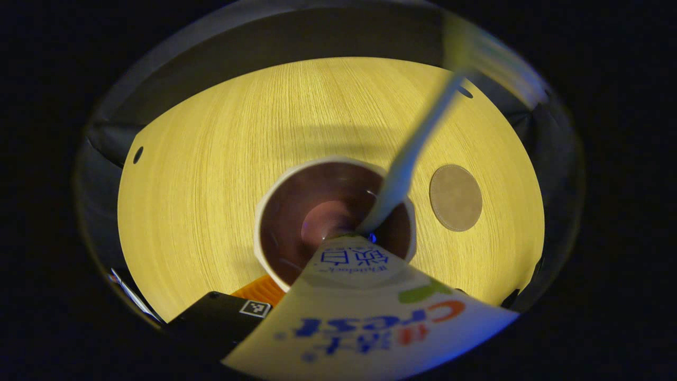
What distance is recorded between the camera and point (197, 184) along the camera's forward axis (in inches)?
9.58

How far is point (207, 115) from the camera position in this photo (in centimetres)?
28.7

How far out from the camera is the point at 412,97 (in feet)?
0.983

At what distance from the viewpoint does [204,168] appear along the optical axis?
0.252 metres

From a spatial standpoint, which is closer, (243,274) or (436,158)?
(243,274)

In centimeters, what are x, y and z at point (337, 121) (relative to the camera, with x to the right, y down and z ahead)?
(0.2, -15.0, 27.6)

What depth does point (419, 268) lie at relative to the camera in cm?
21.9

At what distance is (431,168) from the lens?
0.259 m

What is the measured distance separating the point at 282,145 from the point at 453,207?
320 millimetres

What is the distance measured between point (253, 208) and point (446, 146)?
0.372 meters

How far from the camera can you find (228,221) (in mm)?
231

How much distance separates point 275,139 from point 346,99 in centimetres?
16.7

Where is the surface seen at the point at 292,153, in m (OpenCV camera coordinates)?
(-0.073, -0.078, 0.262)

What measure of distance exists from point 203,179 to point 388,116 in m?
0.379

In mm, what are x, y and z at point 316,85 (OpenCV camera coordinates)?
(-45, -281, 307)

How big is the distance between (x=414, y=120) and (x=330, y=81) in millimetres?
216

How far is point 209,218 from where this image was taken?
0.753ft

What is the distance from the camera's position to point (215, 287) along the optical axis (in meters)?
0.198

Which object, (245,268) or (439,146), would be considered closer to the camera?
(245,268)

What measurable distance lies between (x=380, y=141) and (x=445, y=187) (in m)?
0.147
